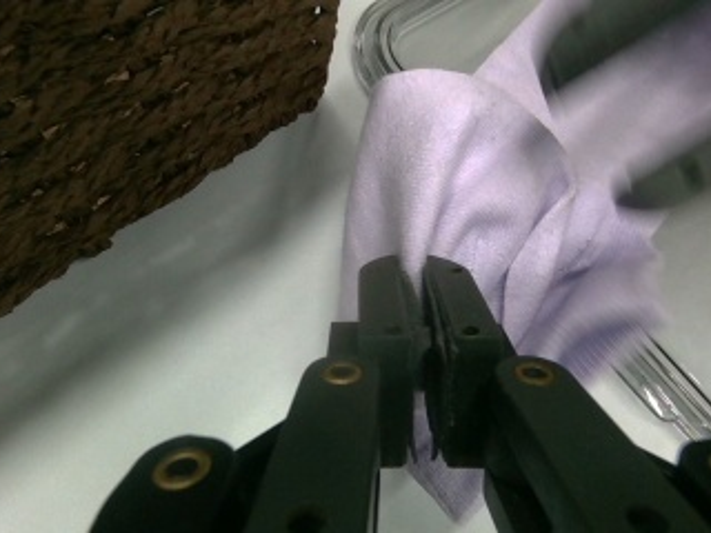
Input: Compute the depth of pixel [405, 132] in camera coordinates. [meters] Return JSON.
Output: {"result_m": 0.101}
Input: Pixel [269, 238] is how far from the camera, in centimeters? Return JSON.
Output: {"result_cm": 14.3}
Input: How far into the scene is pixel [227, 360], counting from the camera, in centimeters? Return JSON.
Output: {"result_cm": 13.0}
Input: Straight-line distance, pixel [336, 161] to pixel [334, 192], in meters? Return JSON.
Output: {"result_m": 0.011}
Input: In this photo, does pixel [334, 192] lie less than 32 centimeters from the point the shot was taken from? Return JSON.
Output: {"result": true}
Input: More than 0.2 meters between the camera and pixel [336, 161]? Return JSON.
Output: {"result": false}
